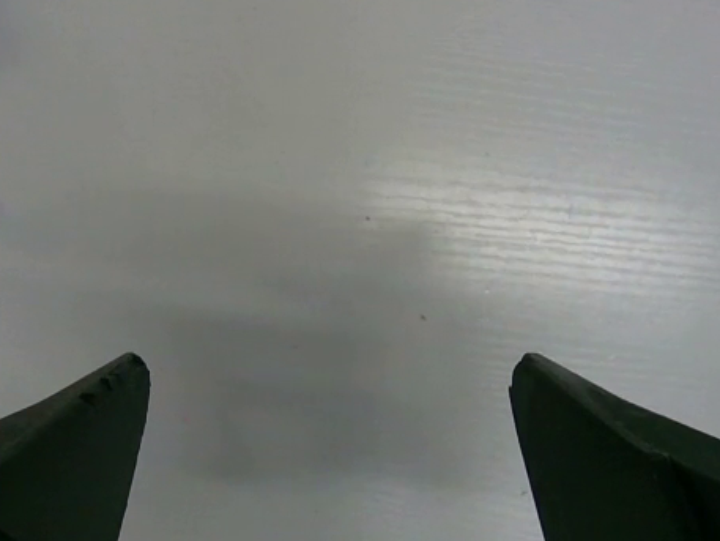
Prompt: i need the depth for the spot at pixel [552, 287]
Answer in cm. Number only.
Response: 25.9

Prompt: How far back from the lens is the spot at pixel [509, 440]? Answer in cm. Number only.
Response: 26.3

Prompt: The spot at pixel [106, 335] is how far from the camera? Answer in cm. Number only.
Response: 27.4

Prompt: how far apart the spot at pixel [689, 93] and the spot at pixel [552, 287]
Answer in cm. Number only.
Response: 9.5

